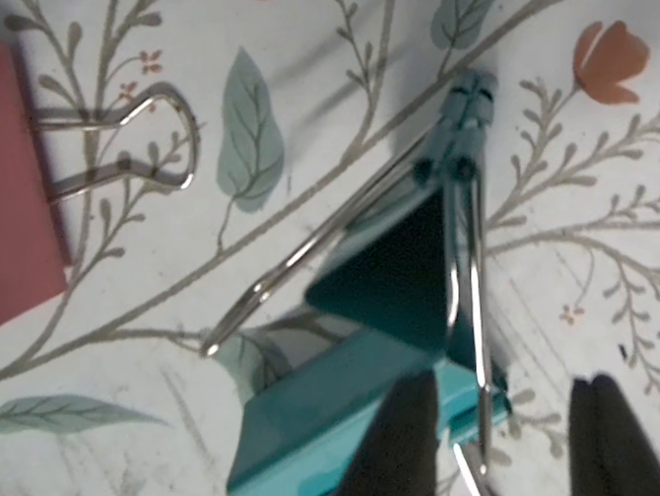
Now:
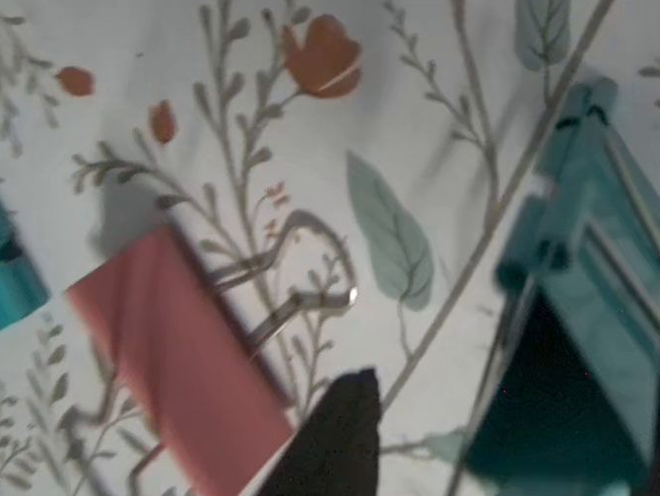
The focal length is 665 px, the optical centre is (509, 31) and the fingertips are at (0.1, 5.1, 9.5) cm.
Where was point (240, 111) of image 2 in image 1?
out of view
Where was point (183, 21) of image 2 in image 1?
out of view
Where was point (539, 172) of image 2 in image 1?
[408, 130]
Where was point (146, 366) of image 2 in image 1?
out of view
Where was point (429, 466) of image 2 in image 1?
[193, 358]
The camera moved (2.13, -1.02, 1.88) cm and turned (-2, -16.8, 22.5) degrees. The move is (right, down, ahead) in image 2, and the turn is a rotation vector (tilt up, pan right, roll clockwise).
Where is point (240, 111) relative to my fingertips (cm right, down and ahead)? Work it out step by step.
Match in image 1: out of view, so can't triangulate
Depth ≈ 13.3 cm
Right of the camera = (x − centre x) × depth / focal length = (240 − 509) × 13.3 / 665 = -5.4 cm
Down from the camera = (y − centre y) × depth / focal length = (111 − 31) × 13.3 / 665 = 1.6 cm
From the fingertips = (right, down, depth) − fingertips = (-5.4, 1.6, 13.3) − (0.1, 5.1, 9.5) = (-5.5, -3.5, 3.8) cm
Would closing now pinch that exact spot? no
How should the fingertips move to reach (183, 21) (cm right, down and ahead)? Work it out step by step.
Match in image 1: out of view, so can't triangulate
Depth ≈ 13.3 cm
Right of the camera = (x − centre x) × depth / focal length = (183 − 509) × 13.3 / 665 = -6.5 cm
Down from the camera = (y − centre y) × depth / focal length = (21 − 31) × 13.3 / 665 = -0.2 cm
From the fingertips = (right, down, depth) − fingertips = (-6.5, -0.2, 13.3) − (0.1, 5.1, 9.5) = (-6.6, -5.3, 3.8) cm
Would closing now pinch that exact spot? no
